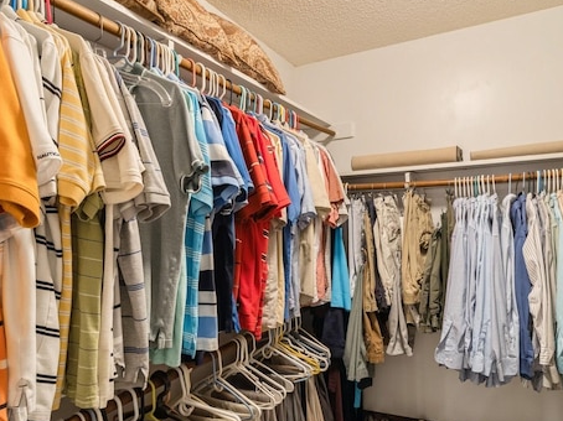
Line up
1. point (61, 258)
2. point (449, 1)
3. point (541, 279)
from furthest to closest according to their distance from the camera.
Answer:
point (449, 1) > point (541, 279) > point (61, 258)

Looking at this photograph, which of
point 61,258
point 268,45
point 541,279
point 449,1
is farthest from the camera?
point 268,45

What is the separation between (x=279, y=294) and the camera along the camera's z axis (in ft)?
4.74

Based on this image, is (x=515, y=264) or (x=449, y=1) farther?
(x=449, y=1)

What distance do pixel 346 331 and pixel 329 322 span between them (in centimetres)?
11

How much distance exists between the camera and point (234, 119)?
1359 mm

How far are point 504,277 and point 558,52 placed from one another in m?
1.23

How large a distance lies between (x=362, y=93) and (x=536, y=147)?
108cm

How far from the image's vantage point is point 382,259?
200 centimetres

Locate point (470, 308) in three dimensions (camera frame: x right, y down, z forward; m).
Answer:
(0.87, 0.45, 1.70)

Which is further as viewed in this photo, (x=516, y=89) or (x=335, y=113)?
(x=335, y=113)

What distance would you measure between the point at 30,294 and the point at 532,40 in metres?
2.41

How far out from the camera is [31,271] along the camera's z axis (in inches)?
28.6

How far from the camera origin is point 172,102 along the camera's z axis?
1053mm

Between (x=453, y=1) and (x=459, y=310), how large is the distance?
152 centimetres

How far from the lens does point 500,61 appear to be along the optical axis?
2.08 meters

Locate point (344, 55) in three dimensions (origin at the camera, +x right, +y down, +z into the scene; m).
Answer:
(0.41, -0.99, 2.57)

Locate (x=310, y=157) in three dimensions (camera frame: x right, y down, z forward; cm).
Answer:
(13, -21, 163)

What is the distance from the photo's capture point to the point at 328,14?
7.04 ft

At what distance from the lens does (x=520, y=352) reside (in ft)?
5.07

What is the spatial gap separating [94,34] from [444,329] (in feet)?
5.74

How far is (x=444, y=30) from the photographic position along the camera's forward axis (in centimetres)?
224

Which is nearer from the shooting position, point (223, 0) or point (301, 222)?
point (301, 222)
